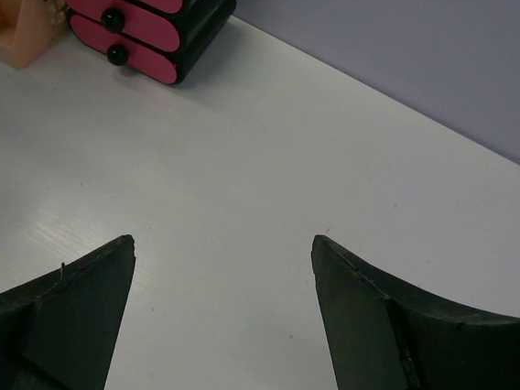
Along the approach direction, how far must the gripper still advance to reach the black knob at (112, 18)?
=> 38.5cm
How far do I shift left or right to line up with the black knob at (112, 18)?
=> left 15.4cm
